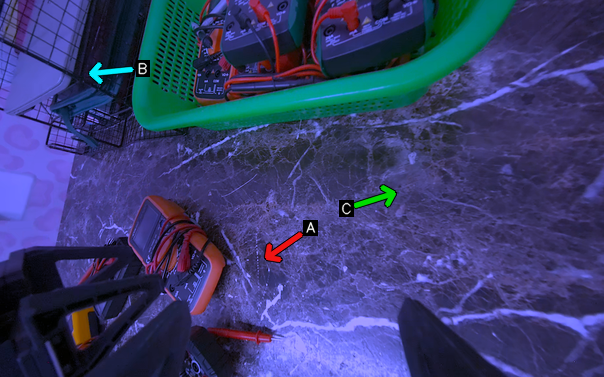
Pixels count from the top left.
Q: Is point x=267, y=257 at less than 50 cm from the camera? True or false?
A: true
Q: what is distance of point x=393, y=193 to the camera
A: 21.7 cm, roughly.
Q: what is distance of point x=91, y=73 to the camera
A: Point x=91, y=73 sits about 27.8 cm away.
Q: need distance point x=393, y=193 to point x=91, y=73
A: I get 39.6 cm.
